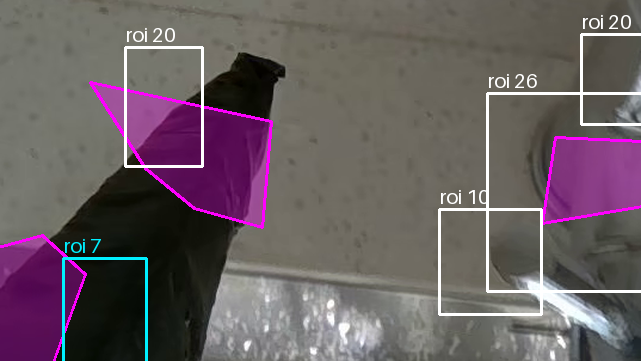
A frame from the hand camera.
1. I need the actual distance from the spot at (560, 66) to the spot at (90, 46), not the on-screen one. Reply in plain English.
Estimated: 15.6 centimetres.
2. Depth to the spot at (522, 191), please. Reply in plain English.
Depth: 24.1 centimetres.
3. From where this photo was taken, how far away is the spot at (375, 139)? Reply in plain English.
Depth: 25.2 centimetres.
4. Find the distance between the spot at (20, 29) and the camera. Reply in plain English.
Its depth is about 27.9 centimetres.
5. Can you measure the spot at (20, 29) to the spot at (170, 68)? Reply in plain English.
Somewhere around 5.2 centimetres.
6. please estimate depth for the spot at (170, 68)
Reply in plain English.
It's about 26.8 centimetres away.
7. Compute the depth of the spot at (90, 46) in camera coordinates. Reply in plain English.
The camera is 27.3 centimetres from the spot at (90, 46).
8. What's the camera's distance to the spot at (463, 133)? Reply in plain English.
Looks like 24.8 centimetres.
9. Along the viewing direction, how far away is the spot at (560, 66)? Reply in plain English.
Its depth is about 24.9 centimetres.
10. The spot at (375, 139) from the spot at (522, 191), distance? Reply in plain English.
About 5.0 centimetres apart.
